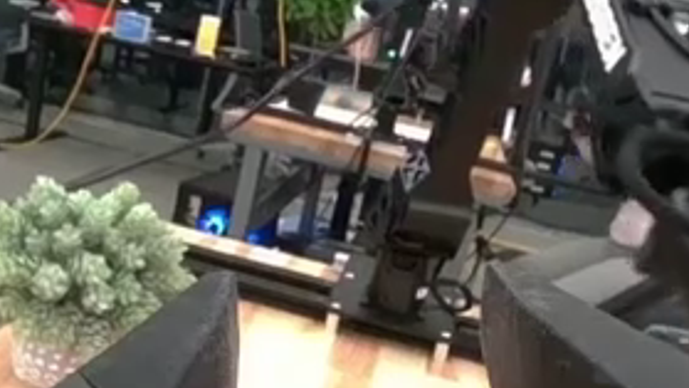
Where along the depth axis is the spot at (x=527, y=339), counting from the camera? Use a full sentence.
Measured from the camera, the spot at (x=527, y=339) is 9.1 centimeters away.

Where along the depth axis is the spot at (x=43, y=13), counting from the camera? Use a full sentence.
Measured from the camera, the spot at (x=43, y=13) is 424.5 centimeters away.

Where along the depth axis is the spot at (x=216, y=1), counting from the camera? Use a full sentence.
Measured from the camera, the spot at (x=216, y=1) is 450.5 centimeters away.

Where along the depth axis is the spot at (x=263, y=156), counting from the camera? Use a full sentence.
Measured from the camera, the spot at (x=263, y=156) is 221.7 centimeters away.

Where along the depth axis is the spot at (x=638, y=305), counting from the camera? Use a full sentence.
Measured from the camera, the spot at (x=638, y=305) is 75.4 centimeters away.

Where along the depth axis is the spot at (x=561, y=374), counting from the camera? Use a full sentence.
Measured from the camera, the spot at (x=561, y=374) is 8.3 centimeters away.

